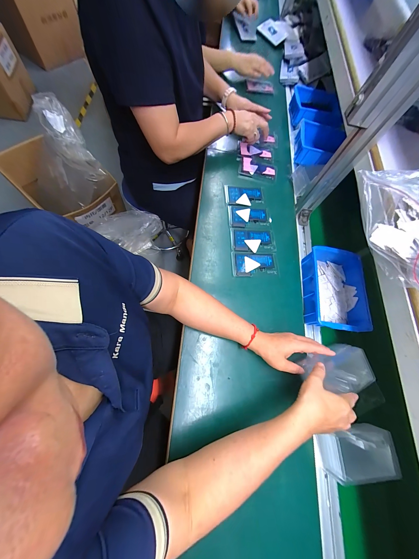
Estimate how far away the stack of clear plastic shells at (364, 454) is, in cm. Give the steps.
Edges: (323, 464), (394, 447)
Actual span ≈ 14.6 cm
Span in the image = √((394 − 323)² + (464 − 447)²) = 73 px
Focal length ≈ 200 px
Depth = focal length × actual span ÷ span in the image = 200 × 14.6 ÷ 73 = 40.0 cm
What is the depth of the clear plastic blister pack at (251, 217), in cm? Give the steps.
Edges: (228, 216), (268, 217)
Actual span ≈ 11.6 cm
Span in the image = √((268 − 228)² + (217 − 216)²) = 40 px
Depth = focal length × actual span ÷ span in the image = 200 × 11.6 ÷ 40 = 58.0 cm
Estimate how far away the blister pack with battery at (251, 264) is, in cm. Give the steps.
Edges: (232, 264), (275, 264)
Actual span ≈ 11.6 cm
Span in the image = 275 − 232 = 43 px
Depth = focal length × actual span ÷ span in the image = 200 × 11.6 ÷ 43 = 54.0 cm
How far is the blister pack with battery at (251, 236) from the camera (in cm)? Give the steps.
Edges: (231, 239), (272, 242)
Actual span ≈ 11.5 cm
Span in the image = √((272 − 231)² + (242 − 239)²) = 41 px
Depth = focal length × actual span ÷ span in the image = 200 × 11.5 ÷ 41 = 56.1 cm
